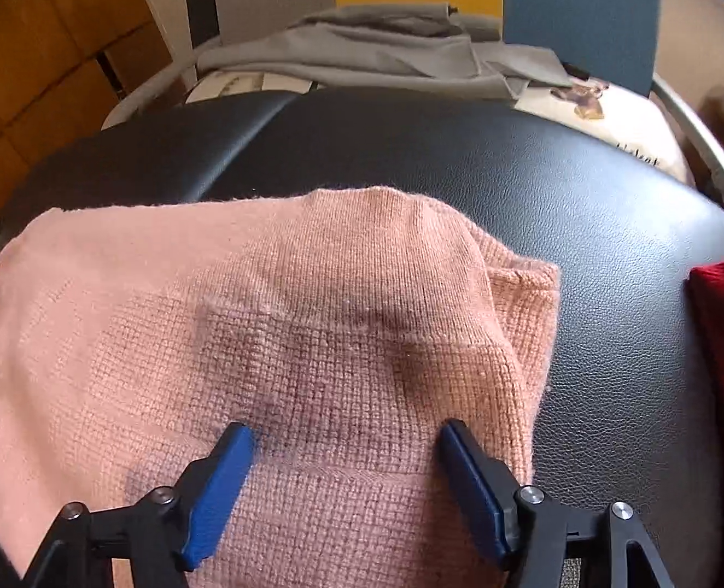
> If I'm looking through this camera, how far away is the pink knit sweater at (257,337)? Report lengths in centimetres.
12.3 cm
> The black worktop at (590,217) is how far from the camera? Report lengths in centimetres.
18.9 cm
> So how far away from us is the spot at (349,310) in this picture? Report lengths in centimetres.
13.0 cm
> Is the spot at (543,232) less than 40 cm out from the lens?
yes
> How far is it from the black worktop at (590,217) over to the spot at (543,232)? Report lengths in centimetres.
4.9 cm
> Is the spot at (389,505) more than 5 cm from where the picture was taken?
yes
